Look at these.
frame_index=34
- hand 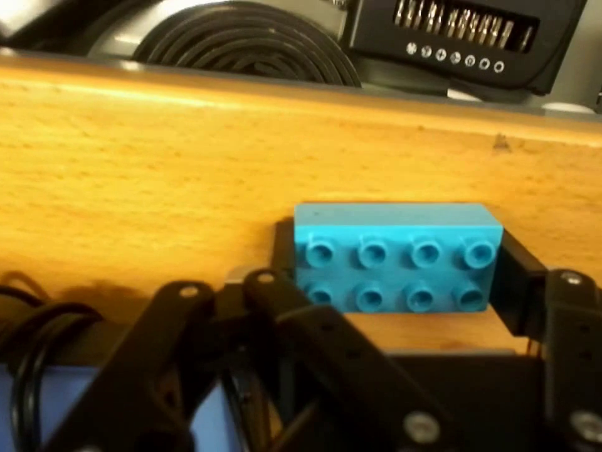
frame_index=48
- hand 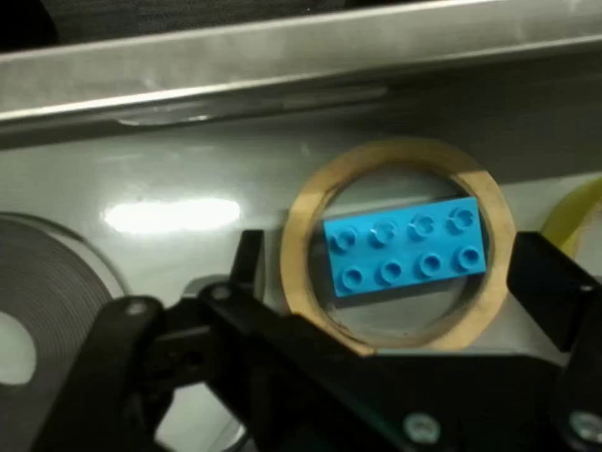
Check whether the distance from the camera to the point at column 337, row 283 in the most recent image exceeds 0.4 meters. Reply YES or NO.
NO.
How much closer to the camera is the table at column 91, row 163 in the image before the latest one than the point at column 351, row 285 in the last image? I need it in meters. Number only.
0.071
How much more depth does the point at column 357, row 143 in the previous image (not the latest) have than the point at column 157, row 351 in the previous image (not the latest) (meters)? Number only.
0.060
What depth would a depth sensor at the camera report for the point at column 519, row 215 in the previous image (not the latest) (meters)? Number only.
0.165
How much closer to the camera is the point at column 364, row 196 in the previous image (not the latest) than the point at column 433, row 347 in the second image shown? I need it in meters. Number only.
0.070
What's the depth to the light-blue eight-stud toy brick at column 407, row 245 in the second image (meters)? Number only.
0.225
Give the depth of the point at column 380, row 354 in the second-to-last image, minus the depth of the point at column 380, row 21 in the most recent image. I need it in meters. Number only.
-0.077
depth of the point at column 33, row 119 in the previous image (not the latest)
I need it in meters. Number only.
0.149
